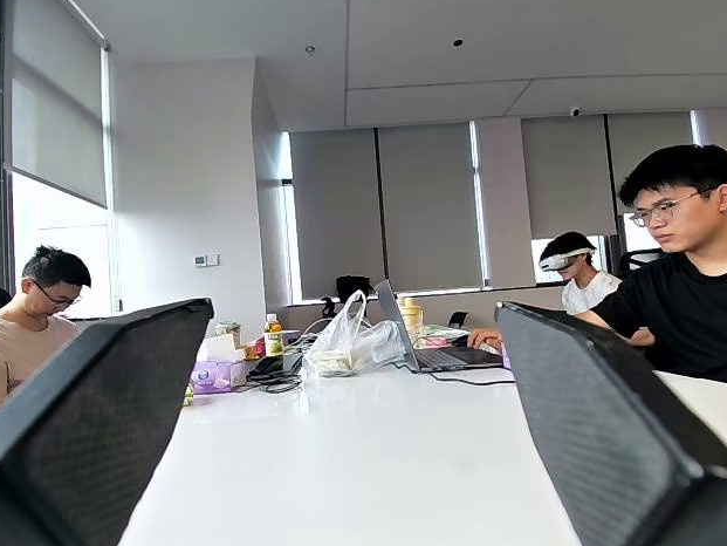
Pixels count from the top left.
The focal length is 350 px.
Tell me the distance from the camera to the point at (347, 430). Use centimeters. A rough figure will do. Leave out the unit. 49
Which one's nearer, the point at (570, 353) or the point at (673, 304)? point at (570, 353)
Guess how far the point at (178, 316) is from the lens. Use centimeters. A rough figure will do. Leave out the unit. 8
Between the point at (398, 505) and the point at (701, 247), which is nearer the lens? point at (398, 505)
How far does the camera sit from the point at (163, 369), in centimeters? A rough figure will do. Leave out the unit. 7
